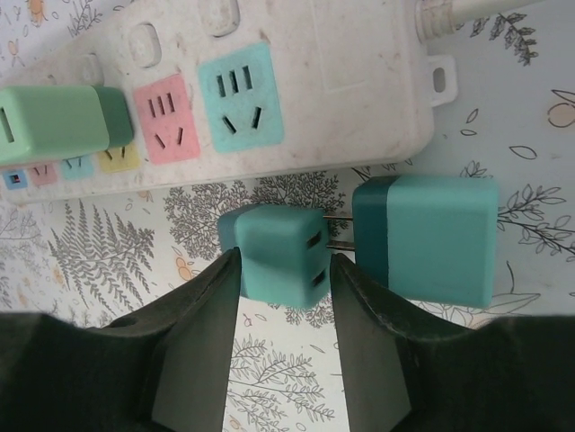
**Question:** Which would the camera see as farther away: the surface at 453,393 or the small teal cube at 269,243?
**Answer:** The small teal cube at 269,243.

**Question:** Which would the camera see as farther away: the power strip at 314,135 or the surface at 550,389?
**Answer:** The power strip at 314,135.

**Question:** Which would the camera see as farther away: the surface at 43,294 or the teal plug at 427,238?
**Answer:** The surface at 43,294.

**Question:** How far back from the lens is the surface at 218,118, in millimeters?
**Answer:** Around 136 millimeters.

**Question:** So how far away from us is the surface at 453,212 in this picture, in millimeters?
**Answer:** Around 107 millimeters.

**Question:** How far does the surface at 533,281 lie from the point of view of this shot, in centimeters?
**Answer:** Around 12.4 centimeters.

